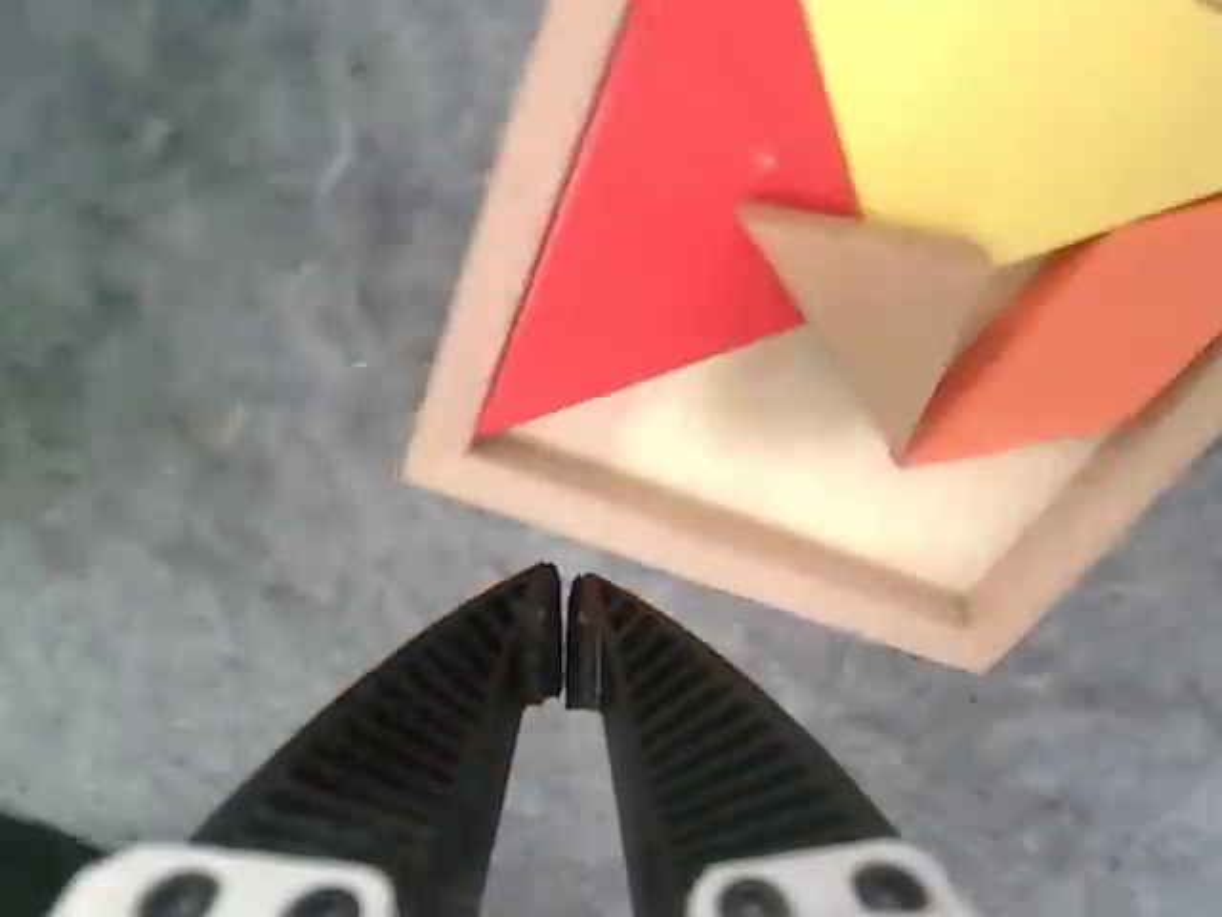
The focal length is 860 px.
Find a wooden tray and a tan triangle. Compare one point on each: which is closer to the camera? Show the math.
Wooden tray: at (736, 472), depth ≈ 15.8 cm
Tan triangle: at (892, 297), depth ≈ 12.7 cm
Depths: 12.7 < 15.8
Answer: tan triangle
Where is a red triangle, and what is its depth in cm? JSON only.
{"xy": [711, 123], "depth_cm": 11.7}
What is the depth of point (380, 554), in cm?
17.6
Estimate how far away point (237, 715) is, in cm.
20.6
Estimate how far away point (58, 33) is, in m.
0.125
